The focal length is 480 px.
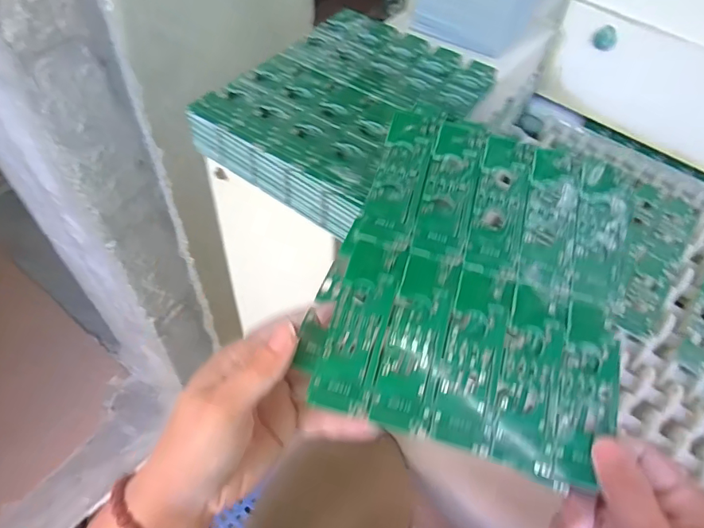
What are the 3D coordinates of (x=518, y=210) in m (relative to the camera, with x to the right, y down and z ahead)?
(0.109, -0.035, 0.318)

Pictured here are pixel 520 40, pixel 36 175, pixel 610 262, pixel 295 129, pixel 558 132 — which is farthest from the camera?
pixel 36 175

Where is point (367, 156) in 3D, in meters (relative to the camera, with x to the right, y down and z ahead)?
(0.011, -0.078, 0.350)

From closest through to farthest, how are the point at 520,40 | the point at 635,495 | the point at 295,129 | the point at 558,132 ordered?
1. the point at 635,495
2. the point at 295,129
3. the point at 520,40
4. the point at 558,132

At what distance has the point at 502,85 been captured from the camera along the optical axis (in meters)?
0.545

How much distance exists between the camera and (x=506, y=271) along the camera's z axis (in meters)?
0.300

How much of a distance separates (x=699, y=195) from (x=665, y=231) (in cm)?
10.4

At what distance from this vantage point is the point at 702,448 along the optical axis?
0.399 m

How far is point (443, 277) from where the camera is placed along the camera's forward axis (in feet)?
0.968

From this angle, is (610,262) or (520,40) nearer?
(610,262)

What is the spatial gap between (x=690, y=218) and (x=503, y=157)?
1.140ft

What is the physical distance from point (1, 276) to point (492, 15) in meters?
1.934

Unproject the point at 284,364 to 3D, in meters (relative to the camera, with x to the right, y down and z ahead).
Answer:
(-0.035, 0.053, 0.254)

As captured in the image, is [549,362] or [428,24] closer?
[549,362]

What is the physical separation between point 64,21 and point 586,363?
0.584 m

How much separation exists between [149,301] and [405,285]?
73.8cm

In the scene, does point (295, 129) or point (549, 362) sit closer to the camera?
point (549, 362)

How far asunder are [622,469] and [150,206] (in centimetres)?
71.4

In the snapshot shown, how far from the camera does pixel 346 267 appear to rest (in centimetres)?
29.5

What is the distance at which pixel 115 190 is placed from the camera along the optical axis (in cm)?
68.6

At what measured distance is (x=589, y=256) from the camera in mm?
308

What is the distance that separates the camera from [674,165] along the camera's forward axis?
1.938 feet

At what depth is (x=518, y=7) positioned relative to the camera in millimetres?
497
